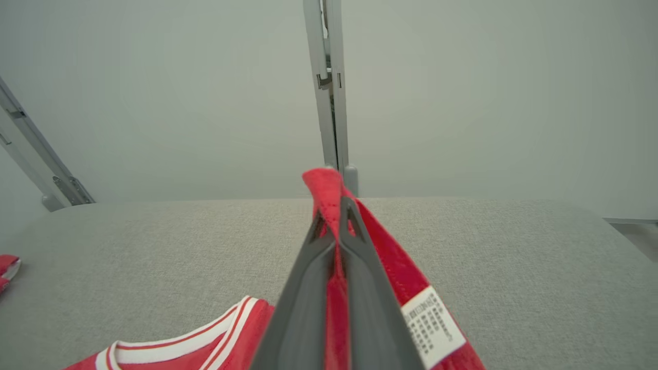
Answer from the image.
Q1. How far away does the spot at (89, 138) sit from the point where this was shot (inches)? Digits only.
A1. 31.8

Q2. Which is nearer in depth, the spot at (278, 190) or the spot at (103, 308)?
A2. spot at (103, 308)

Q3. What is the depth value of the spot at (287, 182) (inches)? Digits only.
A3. 33.0

